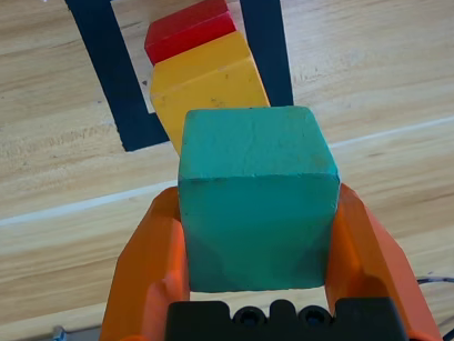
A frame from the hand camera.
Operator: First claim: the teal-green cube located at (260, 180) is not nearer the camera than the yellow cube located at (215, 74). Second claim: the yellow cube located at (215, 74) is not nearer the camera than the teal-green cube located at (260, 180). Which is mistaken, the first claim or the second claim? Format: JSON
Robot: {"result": "the first claim"}
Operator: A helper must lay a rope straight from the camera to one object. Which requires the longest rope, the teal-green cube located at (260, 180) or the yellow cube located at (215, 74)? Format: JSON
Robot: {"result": "the yellow cube"}
